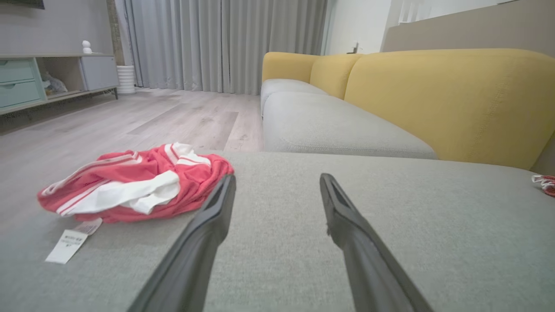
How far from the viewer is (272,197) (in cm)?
29.8

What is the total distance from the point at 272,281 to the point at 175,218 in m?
0.138

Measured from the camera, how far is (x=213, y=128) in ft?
5.866

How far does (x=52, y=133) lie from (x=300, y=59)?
2.541 metres

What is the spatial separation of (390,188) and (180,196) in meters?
0.312

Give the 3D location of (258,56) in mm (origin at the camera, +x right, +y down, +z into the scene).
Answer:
(-331, -1806, 3459)

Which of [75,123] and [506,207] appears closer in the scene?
[506,207]

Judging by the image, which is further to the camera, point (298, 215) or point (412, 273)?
point (298, 215)

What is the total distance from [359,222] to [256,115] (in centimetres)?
234.5

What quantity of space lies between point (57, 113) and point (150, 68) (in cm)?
186.1

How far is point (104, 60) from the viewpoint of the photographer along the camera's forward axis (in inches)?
86.18

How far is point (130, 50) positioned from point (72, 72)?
1629 millimetres

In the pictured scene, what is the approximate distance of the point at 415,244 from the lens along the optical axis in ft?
0.782

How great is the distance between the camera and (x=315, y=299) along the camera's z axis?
181 millimetres

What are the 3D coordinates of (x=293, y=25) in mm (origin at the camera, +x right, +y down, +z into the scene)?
(239, -2242, 3315)

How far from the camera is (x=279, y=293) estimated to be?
0.183 meters

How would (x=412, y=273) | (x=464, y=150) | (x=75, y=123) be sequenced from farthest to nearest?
1. (x=75, y=123)
2. (x=464, y=150)
3. (x=412, y=273)

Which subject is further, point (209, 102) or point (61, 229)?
point (209, 102)

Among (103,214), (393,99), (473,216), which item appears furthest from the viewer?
(393,99)

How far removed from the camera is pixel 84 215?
0.235 meters

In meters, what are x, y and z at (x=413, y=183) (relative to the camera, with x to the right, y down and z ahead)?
(0.234, 0.030, 0.362)

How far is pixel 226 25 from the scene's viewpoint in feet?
10.586

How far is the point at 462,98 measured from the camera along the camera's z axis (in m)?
0.678
